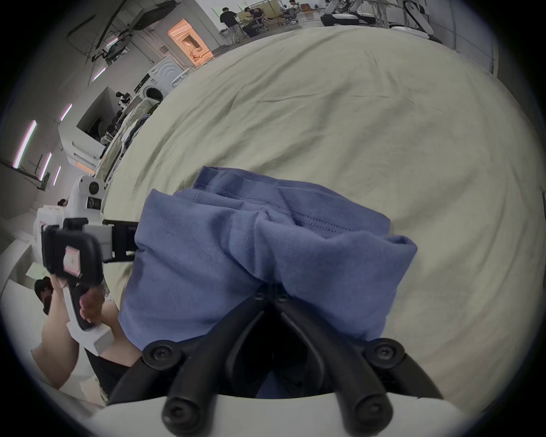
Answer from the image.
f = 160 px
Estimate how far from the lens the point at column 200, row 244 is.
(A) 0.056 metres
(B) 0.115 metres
B
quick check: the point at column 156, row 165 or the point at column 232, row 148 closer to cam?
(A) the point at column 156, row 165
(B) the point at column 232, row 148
B
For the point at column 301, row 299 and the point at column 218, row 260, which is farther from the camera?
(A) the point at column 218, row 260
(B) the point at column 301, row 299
A
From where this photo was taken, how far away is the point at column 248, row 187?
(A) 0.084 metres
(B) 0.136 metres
B
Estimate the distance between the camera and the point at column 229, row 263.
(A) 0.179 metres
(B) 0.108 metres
B
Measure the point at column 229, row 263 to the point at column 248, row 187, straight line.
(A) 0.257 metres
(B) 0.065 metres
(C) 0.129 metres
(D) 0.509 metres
B
